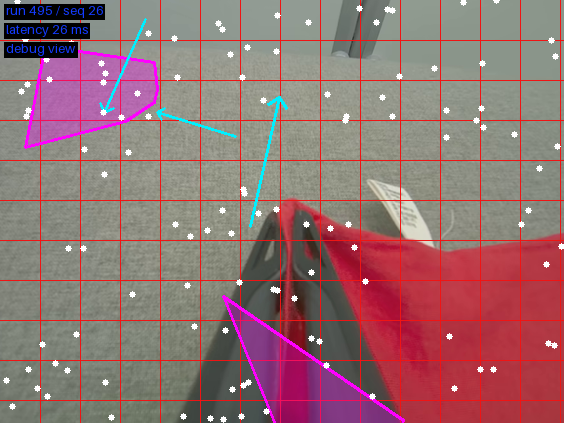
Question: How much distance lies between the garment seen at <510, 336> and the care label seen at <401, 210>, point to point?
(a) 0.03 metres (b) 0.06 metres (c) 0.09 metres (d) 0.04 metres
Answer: b

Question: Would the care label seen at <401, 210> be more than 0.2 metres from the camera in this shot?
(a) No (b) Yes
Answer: a

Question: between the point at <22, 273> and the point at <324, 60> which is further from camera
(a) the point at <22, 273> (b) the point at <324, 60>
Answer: b

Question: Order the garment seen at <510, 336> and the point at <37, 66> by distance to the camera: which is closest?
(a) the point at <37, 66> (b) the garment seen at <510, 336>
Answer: b

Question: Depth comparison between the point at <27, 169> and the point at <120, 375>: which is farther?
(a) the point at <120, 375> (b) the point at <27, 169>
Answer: b

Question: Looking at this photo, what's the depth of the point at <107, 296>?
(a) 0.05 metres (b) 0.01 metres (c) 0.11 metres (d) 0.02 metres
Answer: c

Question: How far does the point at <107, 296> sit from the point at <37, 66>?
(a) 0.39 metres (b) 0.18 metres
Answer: b

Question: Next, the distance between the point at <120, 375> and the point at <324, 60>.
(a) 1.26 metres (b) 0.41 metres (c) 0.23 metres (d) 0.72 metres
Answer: c

